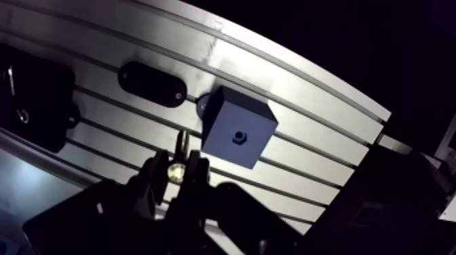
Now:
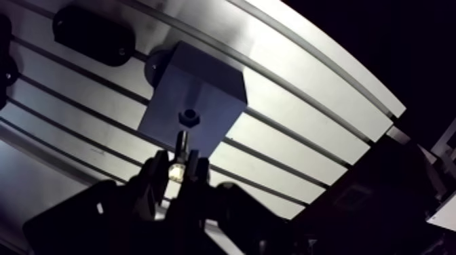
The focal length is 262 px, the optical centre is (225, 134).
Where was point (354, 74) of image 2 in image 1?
[347, 94]
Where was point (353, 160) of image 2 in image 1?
[357, 161]
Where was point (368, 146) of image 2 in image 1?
[368, 148]
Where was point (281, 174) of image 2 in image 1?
[303, 181]
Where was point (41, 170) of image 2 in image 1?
hidden
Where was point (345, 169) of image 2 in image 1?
[353, 170]
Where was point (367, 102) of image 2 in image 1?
[360, 114]
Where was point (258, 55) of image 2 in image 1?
[277, 91]
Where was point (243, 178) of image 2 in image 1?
[273, 189]
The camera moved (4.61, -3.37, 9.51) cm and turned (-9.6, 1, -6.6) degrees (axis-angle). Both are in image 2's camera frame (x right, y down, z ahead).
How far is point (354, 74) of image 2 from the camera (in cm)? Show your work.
In image 1: (347, 94)
Lens distortion: too large to triangulate
Estimated depth ~ 27.2 cm
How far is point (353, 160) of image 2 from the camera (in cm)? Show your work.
In image 1: (357, 161)
Lens distortion: too large to triangulate
Estimated depth ~ 35.0 cm
